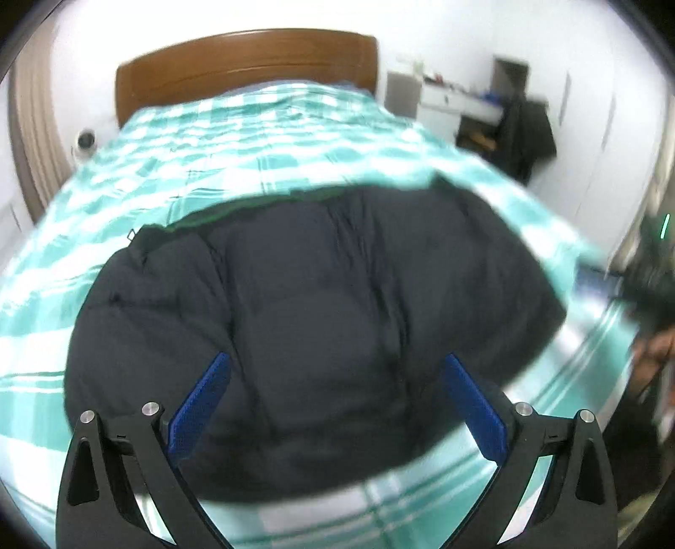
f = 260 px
The estimated depth of pixel (x=212, y=438) from the camera is 13.5 cm.
In camera coordinates, pixel (x=385, y=92) has a depth of 162.5 cm.
Pixel (x=426, y=292) lies at a distance from pixel (x=385, y=92) of about 207.2 cm.
Seen from the camera, pixel (x=177, y=259) lies at a depth of 23.8 cm.
